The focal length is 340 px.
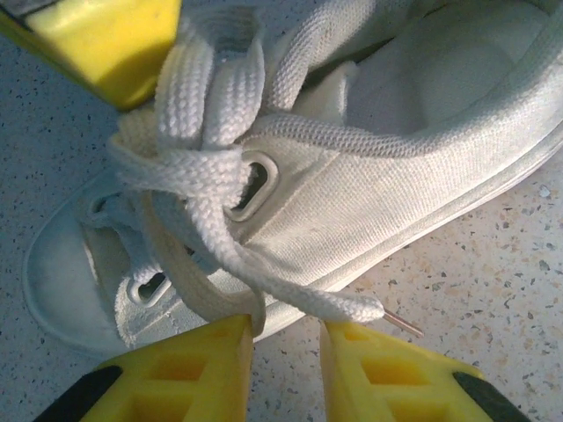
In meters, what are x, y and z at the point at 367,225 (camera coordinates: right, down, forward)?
(0.026, 0.005, 0.103)

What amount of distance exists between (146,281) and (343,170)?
8.7 centimetres

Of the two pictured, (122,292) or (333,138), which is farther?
(122,292)

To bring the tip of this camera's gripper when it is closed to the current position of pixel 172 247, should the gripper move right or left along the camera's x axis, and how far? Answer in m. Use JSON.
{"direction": "left", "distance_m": 0.030}

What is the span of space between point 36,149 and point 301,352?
212 millimetres

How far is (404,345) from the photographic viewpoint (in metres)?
0.07

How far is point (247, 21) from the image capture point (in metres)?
0.09

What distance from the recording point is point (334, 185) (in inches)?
3.33

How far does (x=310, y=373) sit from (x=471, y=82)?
0.14 metres

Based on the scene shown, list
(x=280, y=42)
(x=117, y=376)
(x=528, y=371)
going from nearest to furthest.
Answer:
1. (x=117, y=376)
2. (x=280, y=42)
3. (x=528, y=371)

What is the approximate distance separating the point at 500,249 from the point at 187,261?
0.13 meters

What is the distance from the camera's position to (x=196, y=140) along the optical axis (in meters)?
0.07

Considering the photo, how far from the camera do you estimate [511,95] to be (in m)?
0.08

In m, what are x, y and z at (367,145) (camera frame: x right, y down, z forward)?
(0.020, -0.015, 0.078)

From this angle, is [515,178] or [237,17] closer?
[237,17]

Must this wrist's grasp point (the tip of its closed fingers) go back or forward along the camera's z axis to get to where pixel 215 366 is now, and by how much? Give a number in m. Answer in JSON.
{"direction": "back", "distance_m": 0.028}

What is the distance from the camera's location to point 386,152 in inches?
3.10

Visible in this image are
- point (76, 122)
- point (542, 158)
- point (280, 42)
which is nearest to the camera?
point (280, 42)

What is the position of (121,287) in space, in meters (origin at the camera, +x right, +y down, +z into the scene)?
(-0.061, 0.029, 0.130)

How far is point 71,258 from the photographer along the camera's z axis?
139 millimetres

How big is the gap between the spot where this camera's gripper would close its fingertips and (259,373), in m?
0.08

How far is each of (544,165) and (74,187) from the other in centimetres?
24.8

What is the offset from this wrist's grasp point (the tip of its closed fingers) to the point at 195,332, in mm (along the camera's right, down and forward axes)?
(-21, -6, -14)

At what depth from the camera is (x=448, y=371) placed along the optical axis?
0.207 feet

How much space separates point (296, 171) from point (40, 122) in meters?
0.22

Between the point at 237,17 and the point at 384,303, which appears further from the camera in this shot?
the point at 384,303

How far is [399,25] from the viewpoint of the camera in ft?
0.35
